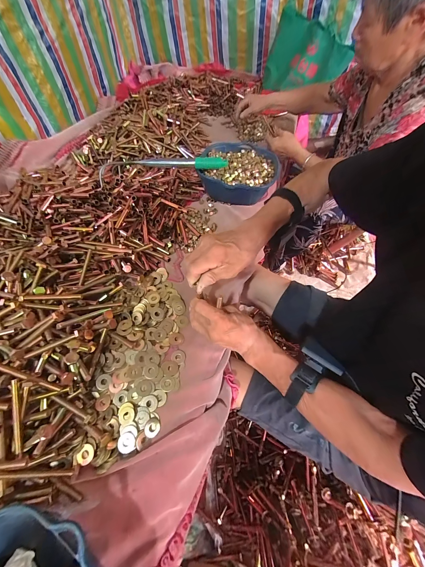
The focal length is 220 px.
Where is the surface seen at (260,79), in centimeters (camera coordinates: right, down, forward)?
(25.6, -108.6, 116.8)

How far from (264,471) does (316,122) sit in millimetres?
1687

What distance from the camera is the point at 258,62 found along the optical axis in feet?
3.916

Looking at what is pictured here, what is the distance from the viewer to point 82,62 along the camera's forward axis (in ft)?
3.179

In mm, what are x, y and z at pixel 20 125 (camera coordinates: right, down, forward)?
(-712, -584, 812)

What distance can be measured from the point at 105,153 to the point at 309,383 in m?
0.887

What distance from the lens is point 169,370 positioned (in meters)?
0.388

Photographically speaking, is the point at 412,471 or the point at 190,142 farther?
the point at 190,142

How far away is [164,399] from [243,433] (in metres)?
0.441

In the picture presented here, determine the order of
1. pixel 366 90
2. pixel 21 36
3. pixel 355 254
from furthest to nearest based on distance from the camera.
pixel 355 254
pixel 21 36
pixel 366 90

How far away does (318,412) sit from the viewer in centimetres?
31.0

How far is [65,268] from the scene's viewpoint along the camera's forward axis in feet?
1.575

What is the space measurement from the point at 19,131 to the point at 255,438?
1.346 m

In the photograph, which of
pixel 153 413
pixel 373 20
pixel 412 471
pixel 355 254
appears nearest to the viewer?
pixel 412 471

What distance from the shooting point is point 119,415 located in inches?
13.43

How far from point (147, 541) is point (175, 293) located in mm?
361

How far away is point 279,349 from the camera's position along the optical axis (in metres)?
0.363

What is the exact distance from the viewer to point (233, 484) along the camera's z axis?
0.614m

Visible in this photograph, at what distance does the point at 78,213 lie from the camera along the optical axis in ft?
1.819

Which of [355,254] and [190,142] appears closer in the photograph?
[190,142]

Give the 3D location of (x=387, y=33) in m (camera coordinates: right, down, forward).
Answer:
(0.378, -0.539, 0.474)

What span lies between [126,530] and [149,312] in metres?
0.300

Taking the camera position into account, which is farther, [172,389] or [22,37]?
[22,37]
